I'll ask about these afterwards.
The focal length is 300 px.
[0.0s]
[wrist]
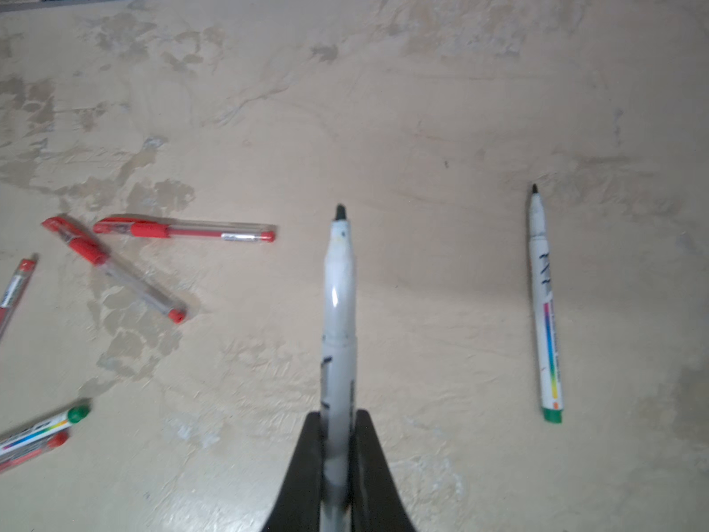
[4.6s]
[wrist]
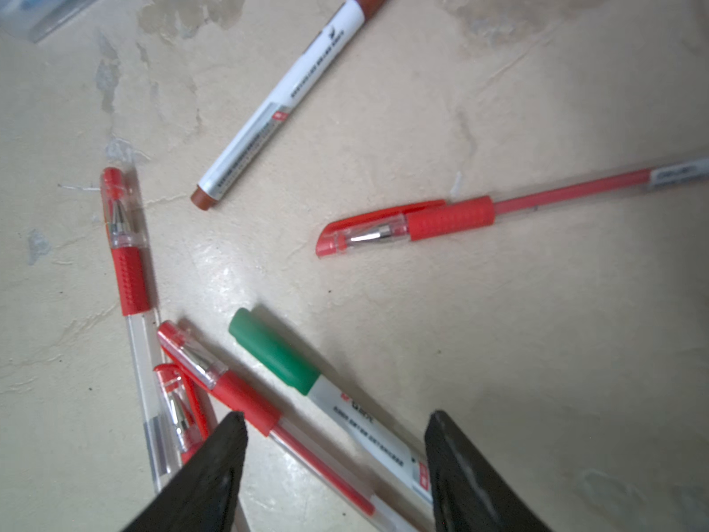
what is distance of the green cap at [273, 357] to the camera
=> 12.1 cm.
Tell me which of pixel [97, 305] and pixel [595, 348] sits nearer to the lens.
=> Pixel [595, 348].
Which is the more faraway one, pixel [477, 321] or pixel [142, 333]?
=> Pixel [142, 333].
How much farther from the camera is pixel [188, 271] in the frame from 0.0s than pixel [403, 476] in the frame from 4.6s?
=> 10.4 cm.
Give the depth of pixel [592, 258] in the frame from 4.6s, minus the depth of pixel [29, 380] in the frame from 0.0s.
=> -11.0 cm.
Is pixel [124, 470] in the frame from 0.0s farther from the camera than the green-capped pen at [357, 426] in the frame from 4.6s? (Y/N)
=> Y.
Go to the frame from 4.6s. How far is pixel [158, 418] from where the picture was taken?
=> 13.7 cm.
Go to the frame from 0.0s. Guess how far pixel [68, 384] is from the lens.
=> 21.9 cm.
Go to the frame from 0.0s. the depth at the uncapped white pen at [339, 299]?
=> 7.4 cm.
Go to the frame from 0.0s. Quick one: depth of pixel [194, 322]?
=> 21.8 cm.
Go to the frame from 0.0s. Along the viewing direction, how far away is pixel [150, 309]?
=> 22.3 cm.
